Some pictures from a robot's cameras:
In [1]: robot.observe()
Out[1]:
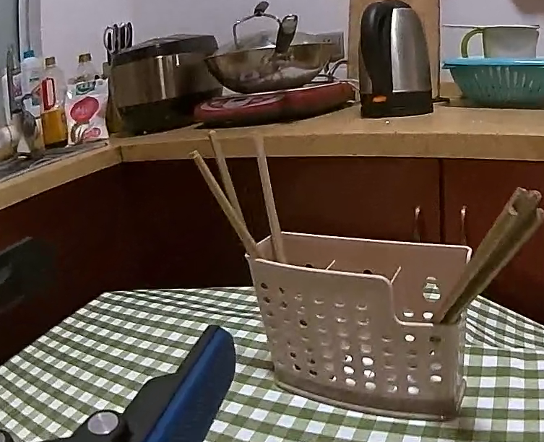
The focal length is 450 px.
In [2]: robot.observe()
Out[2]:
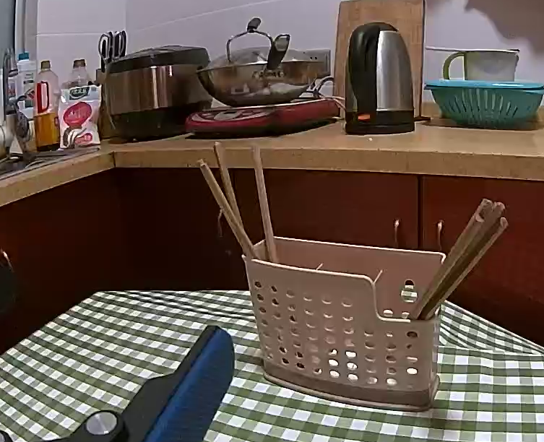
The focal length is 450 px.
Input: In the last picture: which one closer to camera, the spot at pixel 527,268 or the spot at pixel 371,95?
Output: the spot at pixel 527,268
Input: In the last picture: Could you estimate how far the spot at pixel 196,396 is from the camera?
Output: 10 cm
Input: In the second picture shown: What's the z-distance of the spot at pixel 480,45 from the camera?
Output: 104 cm
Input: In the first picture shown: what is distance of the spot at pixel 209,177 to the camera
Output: 37 cm
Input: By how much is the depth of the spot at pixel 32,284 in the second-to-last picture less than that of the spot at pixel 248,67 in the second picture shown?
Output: 82 cm
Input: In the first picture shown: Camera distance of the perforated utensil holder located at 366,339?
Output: 34 cm
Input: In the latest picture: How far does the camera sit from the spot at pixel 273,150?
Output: 79 cm
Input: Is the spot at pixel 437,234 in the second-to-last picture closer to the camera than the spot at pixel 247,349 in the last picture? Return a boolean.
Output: false
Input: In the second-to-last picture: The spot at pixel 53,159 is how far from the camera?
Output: 95 cm
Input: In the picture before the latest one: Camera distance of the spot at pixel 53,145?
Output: 123 cm
